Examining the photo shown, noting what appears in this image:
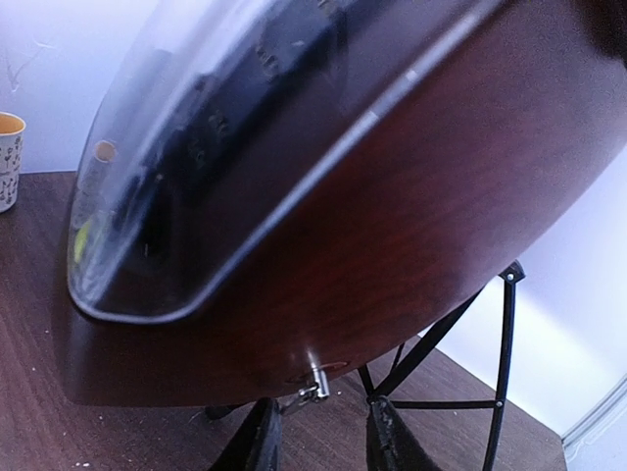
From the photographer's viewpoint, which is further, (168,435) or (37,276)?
(37,276)

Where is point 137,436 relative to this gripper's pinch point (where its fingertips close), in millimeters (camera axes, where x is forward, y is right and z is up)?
(131, -159, -122)

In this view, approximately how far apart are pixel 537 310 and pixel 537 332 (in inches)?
1.87

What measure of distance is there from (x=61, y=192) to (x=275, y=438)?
548mm

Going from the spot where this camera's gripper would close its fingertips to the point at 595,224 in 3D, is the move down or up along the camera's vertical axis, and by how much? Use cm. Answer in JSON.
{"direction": "up", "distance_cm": 7.2}

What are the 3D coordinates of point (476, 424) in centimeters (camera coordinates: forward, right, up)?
(45.7, 26.9, -32.4)

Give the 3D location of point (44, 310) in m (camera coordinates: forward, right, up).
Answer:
(0.262, -0.290, -0.082)

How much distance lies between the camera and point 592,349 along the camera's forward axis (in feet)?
1.666

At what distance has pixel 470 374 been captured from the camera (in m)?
0.593

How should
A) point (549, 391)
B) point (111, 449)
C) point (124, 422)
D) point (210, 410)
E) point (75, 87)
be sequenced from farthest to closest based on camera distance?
point (549, 391) > point (75, 87) > point (210, 410) > point (124, 422) > point (111, 449)

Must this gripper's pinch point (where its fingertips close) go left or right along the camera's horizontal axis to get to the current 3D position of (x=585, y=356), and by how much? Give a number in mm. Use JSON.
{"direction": "right", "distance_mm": 567}

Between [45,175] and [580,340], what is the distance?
3.526 feet

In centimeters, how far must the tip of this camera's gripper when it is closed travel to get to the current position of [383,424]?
2.5

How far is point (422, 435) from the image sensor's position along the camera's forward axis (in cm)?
38.9

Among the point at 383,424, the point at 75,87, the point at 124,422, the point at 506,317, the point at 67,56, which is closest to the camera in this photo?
the point at 383,424

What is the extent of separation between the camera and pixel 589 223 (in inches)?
19.64

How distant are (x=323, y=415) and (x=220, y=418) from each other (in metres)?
0.130

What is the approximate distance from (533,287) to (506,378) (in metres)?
0.341

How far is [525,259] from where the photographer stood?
56.2cm

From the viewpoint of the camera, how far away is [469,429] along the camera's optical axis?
439mm

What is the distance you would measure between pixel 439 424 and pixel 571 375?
380mm

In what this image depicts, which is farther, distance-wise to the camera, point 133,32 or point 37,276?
point 133,32

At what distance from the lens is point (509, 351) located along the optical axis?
301mm

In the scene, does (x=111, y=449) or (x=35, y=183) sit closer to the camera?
(x=111, y=449)

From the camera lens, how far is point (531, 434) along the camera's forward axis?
0.486 metres

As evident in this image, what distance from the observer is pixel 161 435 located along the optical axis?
0.777 feet

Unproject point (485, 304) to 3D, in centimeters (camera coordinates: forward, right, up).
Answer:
(60.0, 33.5, -14.3)
